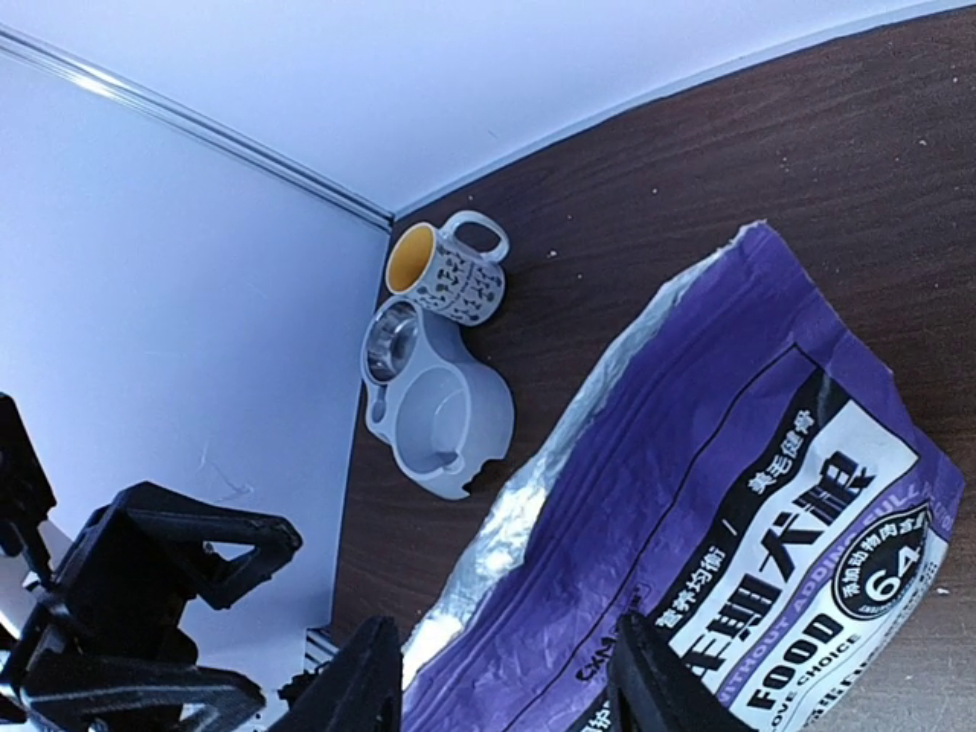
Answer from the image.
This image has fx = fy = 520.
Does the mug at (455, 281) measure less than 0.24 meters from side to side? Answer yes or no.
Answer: Yes
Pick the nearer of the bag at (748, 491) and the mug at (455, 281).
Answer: bag
